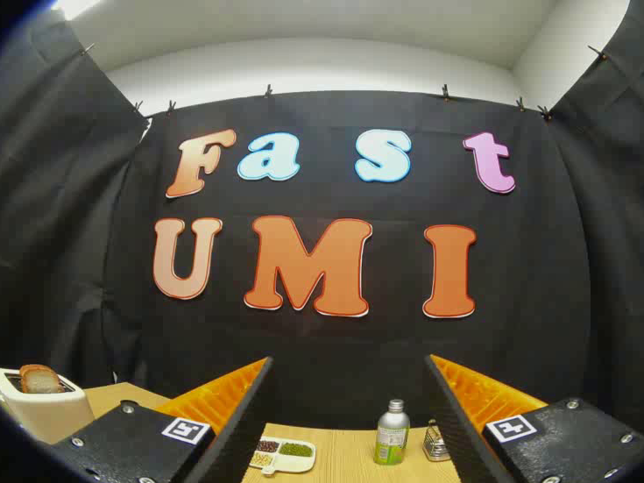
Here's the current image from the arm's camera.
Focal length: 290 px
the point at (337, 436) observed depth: 0.559m.
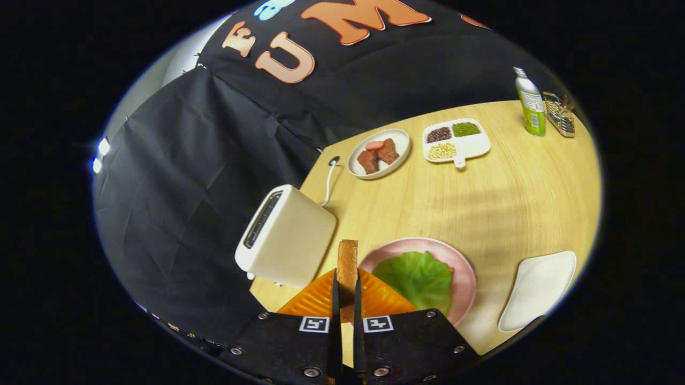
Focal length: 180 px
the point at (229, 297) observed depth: 0.652m.
